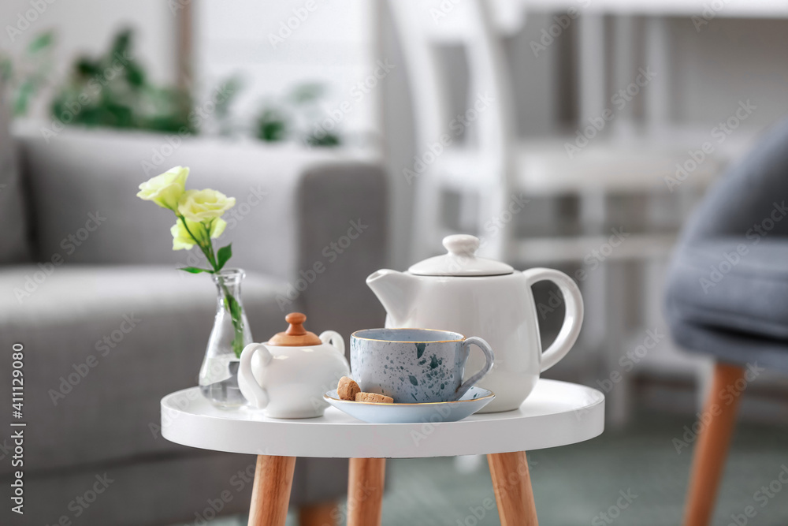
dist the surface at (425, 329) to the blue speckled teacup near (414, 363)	0.08 metres
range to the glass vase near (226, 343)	1.48 metres
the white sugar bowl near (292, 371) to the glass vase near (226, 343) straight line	0.14 metres
